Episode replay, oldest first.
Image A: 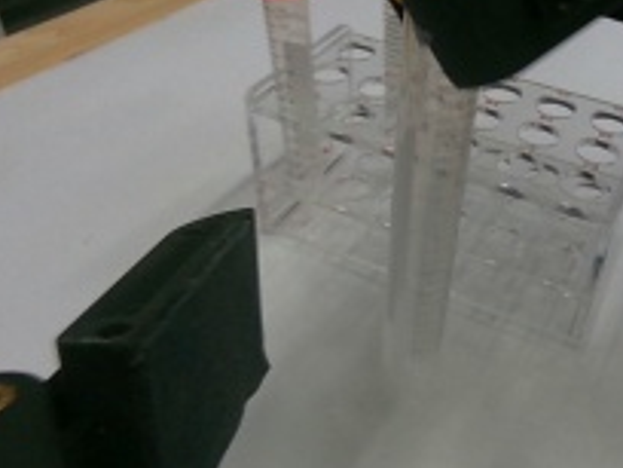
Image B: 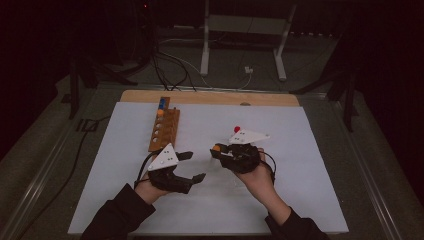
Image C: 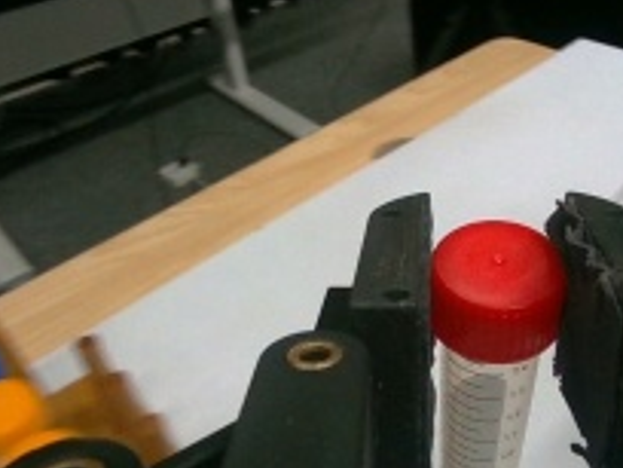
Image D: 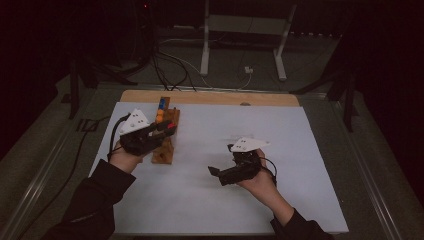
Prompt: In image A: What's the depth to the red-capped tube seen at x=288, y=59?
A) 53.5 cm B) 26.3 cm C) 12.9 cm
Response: B

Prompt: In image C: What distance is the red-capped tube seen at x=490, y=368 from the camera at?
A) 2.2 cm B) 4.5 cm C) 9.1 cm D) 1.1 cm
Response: C

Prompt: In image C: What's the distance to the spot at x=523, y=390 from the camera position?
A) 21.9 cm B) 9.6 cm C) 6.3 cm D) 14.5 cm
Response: B

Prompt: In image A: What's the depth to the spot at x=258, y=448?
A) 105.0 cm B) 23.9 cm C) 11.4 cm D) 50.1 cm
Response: B

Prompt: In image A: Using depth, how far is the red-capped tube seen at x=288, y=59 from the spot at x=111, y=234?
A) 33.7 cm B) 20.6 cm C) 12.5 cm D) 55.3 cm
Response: C

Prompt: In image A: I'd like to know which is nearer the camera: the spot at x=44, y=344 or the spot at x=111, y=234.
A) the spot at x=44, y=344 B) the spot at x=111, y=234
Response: A

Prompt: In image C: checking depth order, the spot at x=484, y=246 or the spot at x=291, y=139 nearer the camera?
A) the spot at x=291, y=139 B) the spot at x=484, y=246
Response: B

